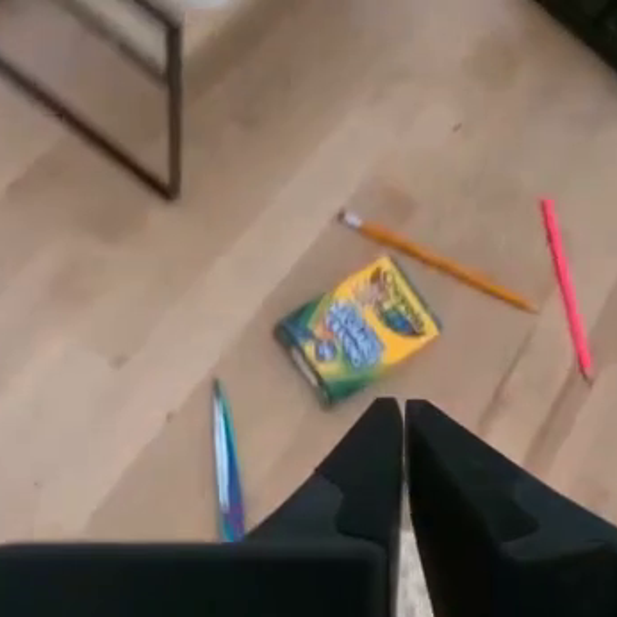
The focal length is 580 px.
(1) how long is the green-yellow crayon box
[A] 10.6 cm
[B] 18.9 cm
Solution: A
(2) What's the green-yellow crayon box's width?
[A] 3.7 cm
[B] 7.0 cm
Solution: B
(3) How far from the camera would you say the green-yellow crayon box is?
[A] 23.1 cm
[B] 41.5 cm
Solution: B
